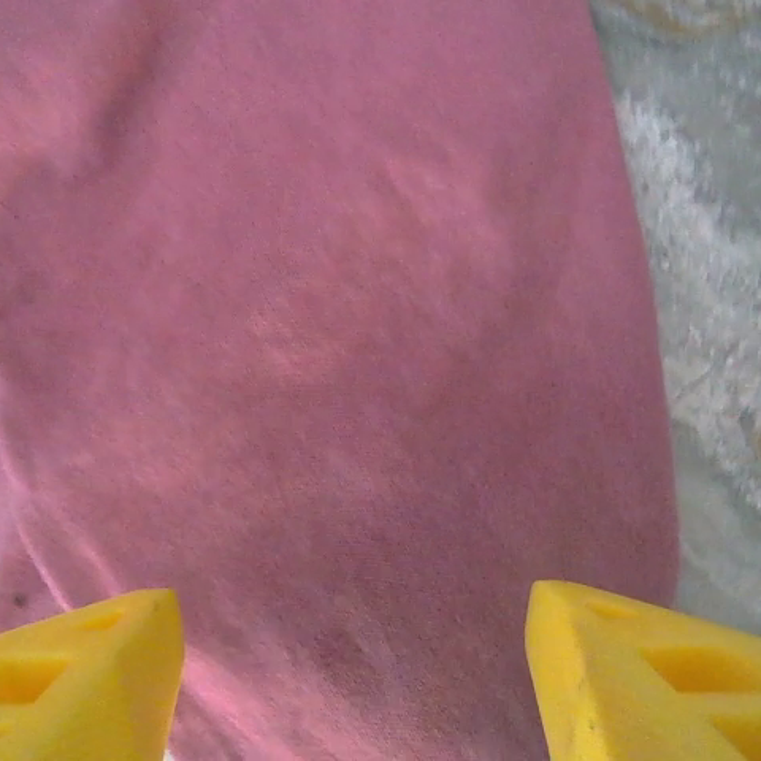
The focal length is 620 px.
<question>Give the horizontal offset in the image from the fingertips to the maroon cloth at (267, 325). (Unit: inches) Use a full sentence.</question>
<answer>The sideways correction needed to align the end effector with the maroon cloth at (267, 325) is 0.8 inches left.</answer>
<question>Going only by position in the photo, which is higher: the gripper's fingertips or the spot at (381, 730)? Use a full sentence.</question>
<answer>In the photo, the gripper's fingertips appear higher than the spot at (381, 730).</answer>
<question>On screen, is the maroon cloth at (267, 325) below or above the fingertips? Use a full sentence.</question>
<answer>In the shot, the maroon cloth at (267, 325) is above the fingertips.</answer>
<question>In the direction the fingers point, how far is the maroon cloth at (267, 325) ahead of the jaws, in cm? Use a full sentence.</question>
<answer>The remaining forward travel before the fingers are even with the maroon cloth at (267, 325) is 7.3 centimetres.</answer>
